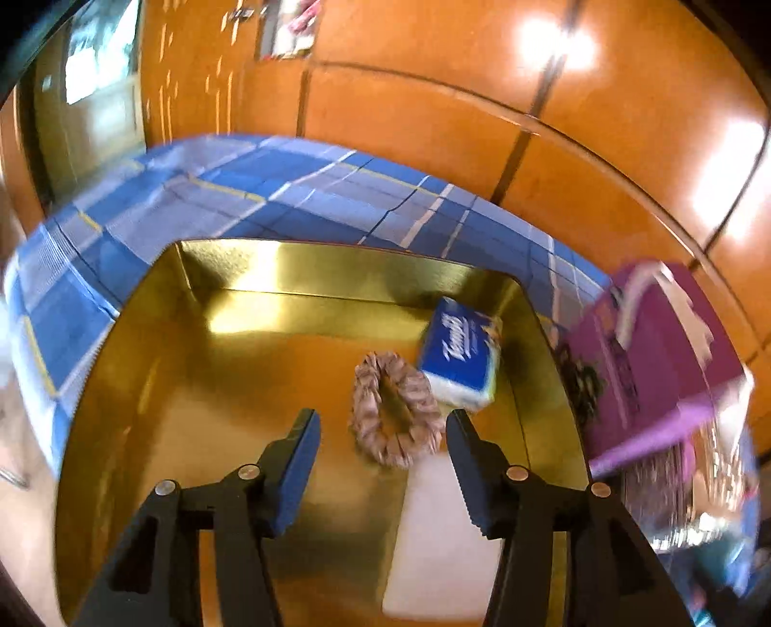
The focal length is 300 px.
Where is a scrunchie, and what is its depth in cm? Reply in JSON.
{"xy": [397, 451], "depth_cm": 14.7}
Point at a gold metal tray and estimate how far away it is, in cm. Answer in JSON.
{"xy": [231, 336], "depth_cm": 19.5}
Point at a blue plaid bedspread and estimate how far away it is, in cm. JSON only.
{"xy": [327, 201], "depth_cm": 31.8}
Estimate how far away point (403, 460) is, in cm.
14.7
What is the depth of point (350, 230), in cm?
28.8
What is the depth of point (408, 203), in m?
0.345
